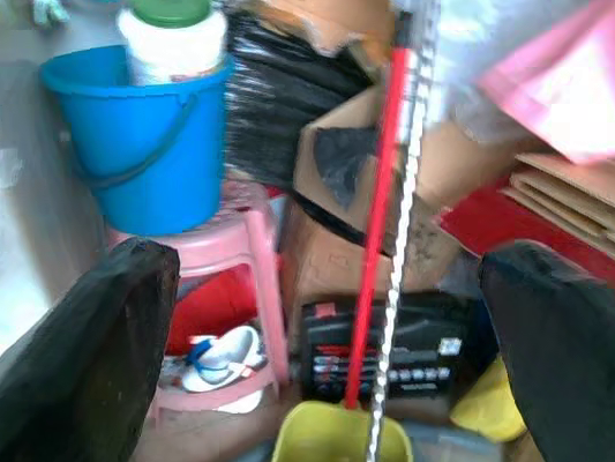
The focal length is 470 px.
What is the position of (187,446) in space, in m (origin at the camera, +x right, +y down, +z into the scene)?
(-0.228, 0.408, 0.878)

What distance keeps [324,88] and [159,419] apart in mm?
713

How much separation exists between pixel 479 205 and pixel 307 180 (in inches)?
14.22

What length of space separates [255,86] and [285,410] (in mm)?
626

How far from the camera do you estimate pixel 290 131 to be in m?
0.863

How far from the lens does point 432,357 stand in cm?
87.5

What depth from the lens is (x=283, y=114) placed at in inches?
33.40

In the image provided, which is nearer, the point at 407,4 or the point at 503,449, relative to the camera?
the point at 407,4

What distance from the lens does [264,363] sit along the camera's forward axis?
0.905 metres

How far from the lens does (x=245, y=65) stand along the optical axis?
2.589 ft

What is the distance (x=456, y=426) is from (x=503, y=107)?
2.061 ft

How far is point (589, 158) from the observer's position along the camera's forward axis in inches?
18.67

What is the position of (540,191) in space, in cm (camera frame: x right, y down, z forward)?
(24.0, -4.1, 48.6)

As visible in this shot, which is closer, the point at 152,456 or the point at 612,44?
the point at 612,44

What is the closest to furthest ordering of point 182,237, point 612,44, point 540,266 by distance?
point 540,266 < point 612,44 < point 182,237

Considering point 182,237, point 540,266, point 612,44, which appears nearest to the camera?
point 540,266

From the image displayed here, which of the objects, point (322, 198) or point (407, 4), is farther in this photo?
point (322, 198)

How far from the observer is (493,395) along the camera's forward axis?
793 mm

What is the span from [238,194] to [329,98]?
24.6 centimetres

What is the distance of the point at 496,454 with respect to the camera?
2.838ft

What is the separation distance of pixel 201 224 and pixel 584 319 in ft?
2.333

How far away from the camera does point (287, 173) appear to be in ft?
2.914

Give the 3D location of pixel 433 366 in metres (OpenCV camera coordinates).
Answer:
(0.236, 0.255, 0.885)
